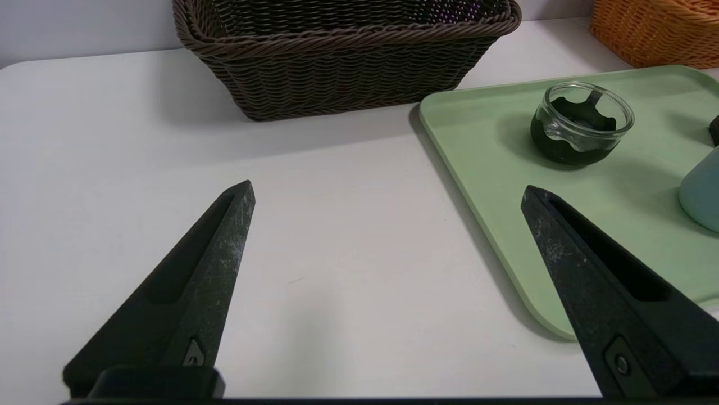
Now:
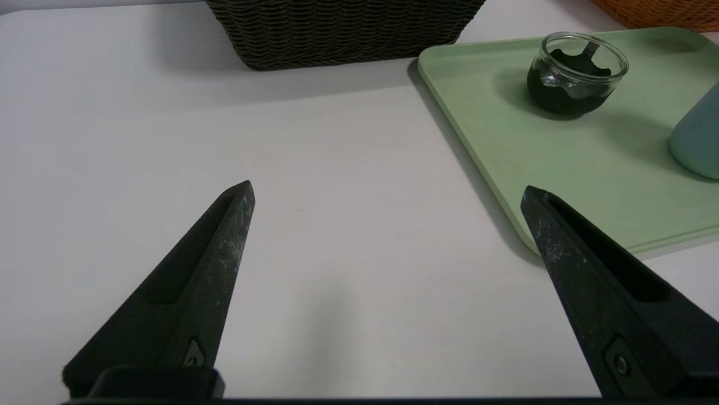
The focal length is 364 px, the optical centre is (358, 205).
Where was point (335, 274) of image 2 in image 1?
[333, 349]
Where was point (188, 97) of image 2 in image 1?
[188, 151]
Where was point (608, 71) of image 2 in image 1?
[613, 122]
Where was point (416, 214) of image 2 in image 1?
[417, 278]
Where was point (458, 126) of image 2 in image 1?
[460, 181]
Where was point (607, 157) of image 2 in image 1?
[614, 211]
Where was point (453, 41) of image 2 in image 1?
[454, 87]
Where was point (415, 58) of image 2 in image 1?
[417, 105]
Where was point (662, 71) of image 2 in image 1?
[668, 113]
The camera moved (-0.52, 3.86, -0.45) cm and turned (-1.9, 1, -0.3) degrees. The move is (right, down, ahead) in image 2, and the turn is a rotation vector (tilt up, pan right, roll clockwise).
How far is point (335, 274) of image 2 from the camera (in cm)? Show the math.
Match in image 1: (333, 349)
Lens distortion: small
Corrected for the turn = (333, 349) rotated by (1.9, -1, 0.3) degrees = (326, 335)
Disparity in y = 335 − 274 = 61 px
Pixels from centre = 335 − 205 = 130 px
Depth = (focal length × move down − pixels from centre × move ahead) / disparity = (364 × 3.86 − 130 × (-0.45)) / 61 = (1405.04 − (-58.5)) / 61 = 1463.54 / 61 = 24.0 cm
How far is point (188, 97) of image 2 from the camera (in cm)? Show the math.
Match in image 1: (188, 151)
Lens distortion: small
Corrected for the turn = (188, 151) rotated by (1.9, -1, 0.3) degrees = (180, 137)
Disparity in y = 137 − 97 = 40 px
Pixels from centre = 137 − 205 = -68 px
Depth = (focal length × move down − pixels from centre × move ahead) / disparity = (364 × 3.86 − (-68) × (-0.45)) / 40 = (1405.04 − 30.6) / 40 = 1374.44 / 40 = 34.4 cm
